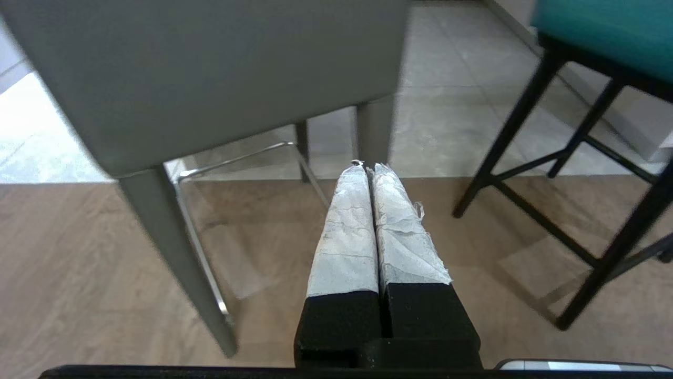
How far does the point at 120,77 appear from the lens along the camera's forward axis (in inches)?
11.73

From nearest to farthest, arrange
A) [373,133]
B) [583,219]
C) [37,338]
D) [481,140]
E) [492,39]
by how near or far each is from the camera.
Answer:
[373,133], [37,338], [583,219], [481,140], [492,39]

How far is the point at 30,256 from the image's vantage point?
35.51 inches

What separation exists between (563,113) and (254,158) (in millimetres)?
1234

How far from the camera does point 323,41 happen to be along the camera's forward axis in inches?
14.52

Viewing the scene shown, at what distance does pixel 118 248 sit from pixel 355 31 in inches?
34.75

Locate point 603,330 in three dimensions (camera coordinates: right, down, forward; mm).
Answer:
(605, 311, 763)

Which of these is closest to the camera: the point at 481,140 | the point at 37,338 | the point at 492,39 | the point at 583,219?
the point at 37,338

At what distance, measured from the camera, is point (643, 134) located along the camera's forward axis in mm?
1112

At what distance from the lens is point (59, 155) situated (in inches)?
46.53

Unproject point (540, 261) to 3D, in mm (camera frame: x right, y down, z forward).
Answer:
(535, 180, 891)

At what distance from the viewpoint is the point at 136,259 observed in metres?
0.899

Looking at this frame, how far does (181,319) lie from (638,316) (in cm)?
106.2

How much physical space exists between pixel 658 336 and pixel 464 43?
1586 millimetres

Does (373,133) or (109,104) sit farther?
(373,133)

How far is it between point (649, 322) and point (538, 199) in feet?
1.318

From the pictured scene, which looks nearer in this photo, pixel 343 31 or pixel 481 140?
pixel 343 31

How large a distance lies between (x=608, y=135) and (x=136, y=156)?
152.5cm

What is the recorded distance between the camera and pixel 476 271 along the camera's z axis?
874 mm

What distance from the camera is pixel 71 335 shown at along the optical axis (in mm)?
760

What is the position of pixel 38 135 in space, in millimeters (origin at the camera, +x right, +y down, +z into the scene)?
(-1114, -217, 1265)

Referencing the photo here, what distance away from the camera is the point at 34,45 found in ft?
0.842

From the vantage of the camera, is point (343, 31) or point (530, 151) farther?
point (530, 151)
